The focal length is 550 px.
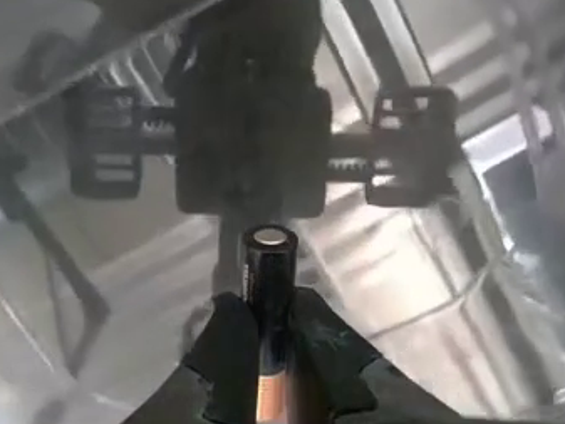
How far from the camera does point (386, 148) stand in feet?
0.47

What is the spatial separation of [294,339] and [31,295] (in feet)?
0.31

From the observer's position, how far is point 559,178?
14.8 centimetres

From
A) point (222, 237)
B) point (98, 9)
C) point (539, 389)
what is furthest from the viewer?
point (539, 389)

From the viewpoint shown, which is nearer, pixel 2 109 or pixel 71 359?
pixel 2 109

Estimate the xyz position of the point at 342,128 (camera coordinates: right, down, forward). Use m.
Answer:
(0.014, -0.021, 0.139)

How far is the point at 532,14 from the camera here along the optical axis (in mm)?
135

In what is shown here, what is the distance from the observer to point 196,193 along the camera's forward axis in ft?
0.46

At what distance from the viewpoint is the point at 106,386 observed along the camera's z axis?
157 mm

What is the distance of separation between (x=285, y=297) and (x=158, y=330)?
68 mm

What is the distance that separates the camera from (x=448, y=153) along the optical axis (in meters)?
0.14

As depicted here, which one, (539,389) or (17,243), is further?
(539,389)

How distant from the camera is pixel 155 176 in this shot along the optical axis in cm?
13.9

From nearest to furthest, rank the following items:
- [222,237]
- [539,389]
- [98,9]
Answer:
[98,9]
[222,237]
[539,389]

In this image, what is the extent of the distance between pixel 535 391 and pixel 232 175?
11.0 centimetres

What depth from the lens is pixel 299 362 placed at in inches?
2.97

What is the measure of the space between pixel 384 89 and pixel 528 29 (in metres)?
0.03

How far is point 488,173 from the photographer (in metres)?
0.15

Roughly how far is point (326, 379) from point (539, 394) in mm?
124

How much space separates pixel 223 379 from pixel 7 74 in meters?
0.10

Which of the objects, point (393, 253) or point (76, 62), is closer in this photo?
point (76, 62)

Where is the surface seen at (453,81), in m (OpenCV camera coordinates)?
(0.040, -0.031, 0.138)

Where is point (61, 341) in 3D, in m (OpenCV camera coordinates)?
(-0.065, 0.038, 0.151)
